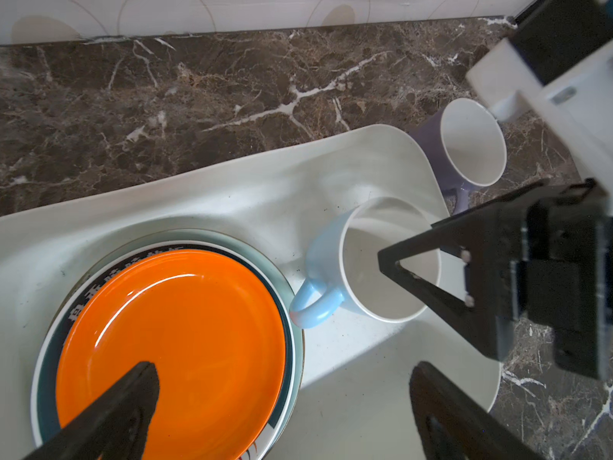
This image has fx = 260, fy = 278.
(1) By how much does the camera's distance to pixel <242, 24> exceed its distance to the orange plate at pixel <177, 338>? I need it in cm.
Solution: 10.8
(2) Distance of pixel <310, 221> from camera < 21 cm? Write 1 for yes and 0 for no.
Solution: 0
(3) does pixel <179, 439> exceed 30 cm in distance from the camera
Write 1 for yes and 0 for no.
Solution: 0
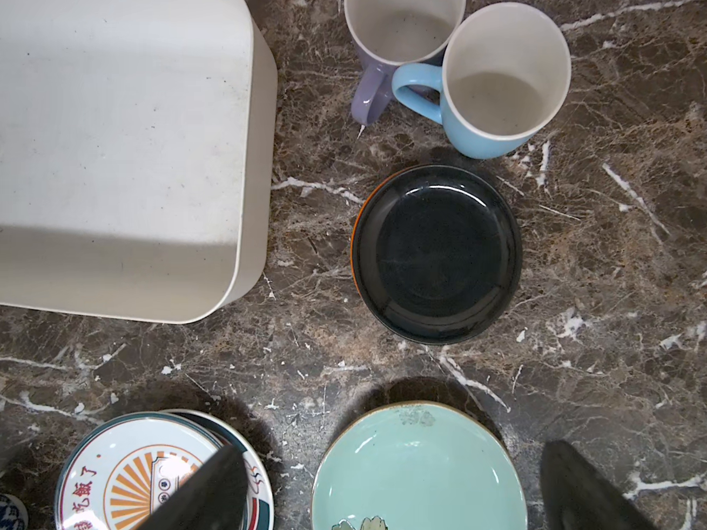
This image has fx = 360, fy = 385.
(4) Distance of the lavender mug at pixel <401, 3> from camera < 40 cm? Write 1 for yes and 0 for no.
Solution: 1
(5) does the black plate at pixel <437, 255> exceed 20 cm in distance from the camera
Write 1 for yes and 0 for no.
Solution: 1
